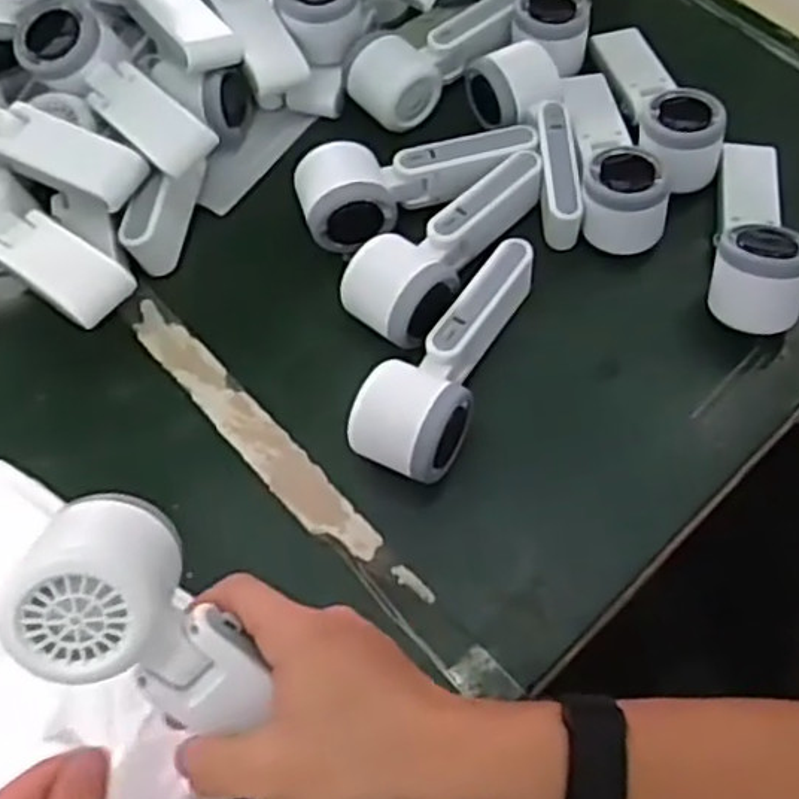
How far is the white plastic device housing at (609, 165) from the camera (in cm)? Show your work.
Opposite edges: (600, 74), (626, 257)
Actual size ≈ 13.1 cm
Size in the image = √((626 - 600)² + (257 - 74)²) = 185 px
Focal length ≈ 880 px
Depth = focal length · actual size / size in the image = 880 · 13.1 / 185 = 62.3 cm
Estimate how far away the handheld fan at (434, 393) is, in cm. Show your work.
Opposite edges: (515, 237), (407, 479)
Actual size ≈ 16.1 cm
Size in the image = √((515 - 407)² + (479 - 237)²) = 265 px
Depth = focal length · actual size / size in the image = 880 · 16.1 / 265 = 53.5 cm
